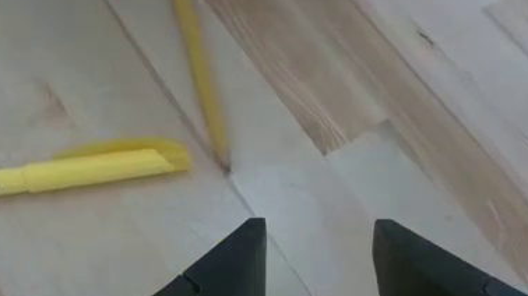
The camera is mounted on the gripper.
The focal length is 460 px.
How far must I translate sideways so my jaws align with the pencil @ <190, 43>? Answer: Left by 53 mm
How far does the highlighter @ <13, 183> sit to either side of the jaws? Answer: Left by 112 mm
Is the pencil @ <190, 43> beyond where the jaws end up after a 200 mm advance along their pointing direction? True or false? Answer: False
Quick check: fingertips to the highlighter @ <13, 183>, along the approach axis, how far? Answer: ~64 mm
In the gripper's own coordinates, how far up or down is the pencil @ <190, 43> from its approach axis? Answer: Up by 30 mm
